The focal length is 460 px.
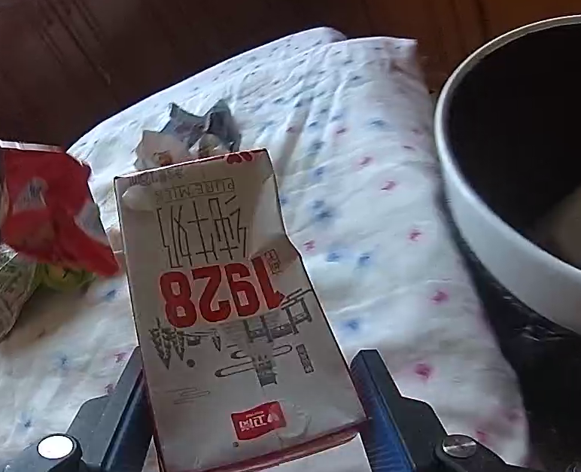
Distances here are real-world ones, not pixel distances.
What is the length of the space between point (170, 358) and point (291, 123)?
215 mm

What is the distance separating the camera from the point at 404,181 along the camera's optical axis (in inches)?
8.31

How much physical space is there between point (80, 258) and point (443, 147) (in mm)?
177

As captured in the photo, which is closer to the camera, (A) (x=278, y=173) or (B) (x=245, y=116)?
(A) (x=278, y=173)

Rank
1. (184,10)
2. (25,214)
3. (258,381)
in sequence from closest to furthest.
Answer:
(258,381)
(25,214)
(184,10)

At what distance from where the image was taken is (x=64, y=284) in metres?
0.264

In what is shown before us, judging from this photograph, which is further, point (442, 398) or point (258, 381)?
point (442, 398)

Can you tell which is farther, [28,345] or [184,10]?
[184,10]

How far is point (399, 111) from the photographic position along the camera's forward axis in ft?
0.866

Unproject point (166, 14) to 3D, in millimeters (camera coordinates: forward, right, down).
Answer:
(1332, -386, -714)

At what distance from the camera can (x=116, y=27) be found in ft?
4.257

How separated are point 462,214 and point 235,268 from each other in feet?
0.327

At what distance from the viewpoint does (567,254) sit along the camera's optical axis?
0.215 m

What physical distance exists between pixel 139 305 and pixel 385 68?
0.860 feet

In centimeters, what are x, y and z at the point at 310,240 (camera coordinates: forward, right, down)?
(21.4, 0.9, 0.2)

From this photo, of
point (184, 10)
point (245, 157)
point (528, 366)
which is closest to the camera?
point (245, 157)

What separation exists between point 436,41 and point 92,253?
83.2cm

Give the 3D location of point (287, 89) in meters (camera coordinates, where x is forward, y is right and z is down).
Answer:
(0.322, -0.001, -0.105)

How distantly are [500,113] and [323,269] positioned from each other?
12.7 centimetres

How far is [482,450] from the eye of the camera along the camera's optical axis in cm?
7.6

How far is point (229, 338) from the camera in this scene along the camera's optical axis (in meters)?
0.103

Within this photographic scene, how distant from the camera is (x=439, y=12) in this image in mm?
754

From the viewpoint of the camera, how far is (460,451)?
76 millimetres
